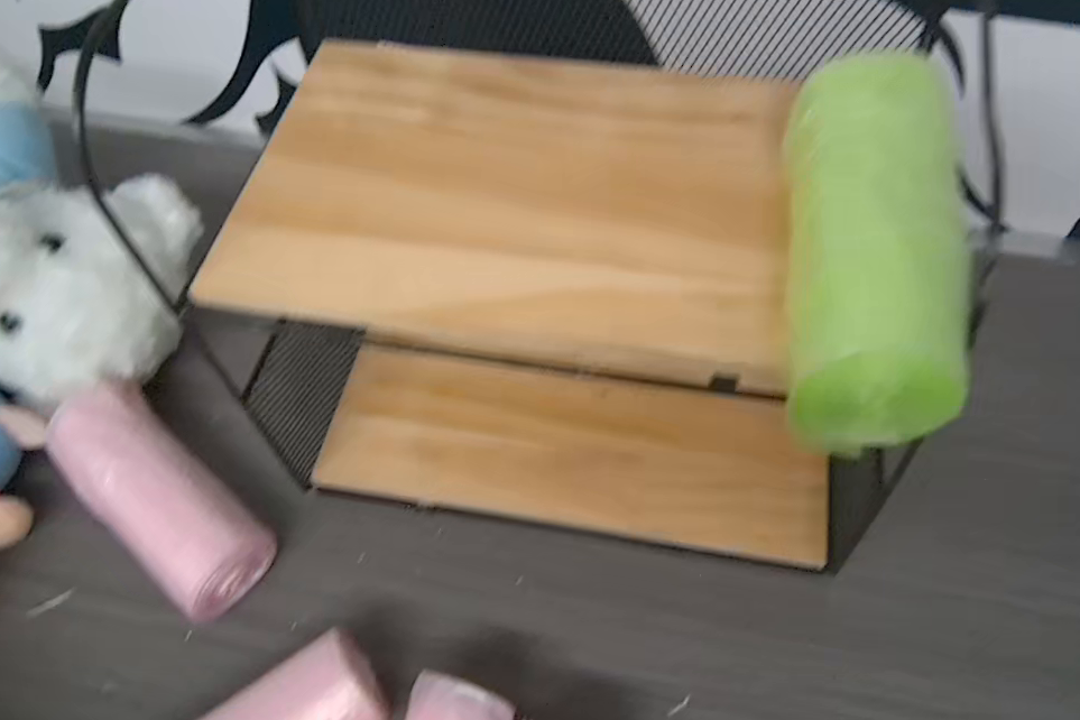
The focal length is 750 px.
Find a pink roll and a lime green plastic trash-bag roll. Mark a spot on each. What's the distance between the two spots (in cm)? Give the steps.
Pink roll: pixel (192, 535), depth ≈ 37.6 cm
Lime green plastic trash-bag roll: pixel (880, 265), depth ≈ 22.3 cm
Offset in the image plane ≈ 30.6 cm
Depth offset = 37.6 − 22.3 = 15.3 cm
Total distance = √(offset in the image plane² + depth offset²) = √(30.6² + 15.3²) = 34.2 cm
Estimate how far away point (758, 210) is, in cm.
30.0
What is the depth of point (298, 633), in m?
0.39
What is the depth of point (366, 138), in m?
0.33
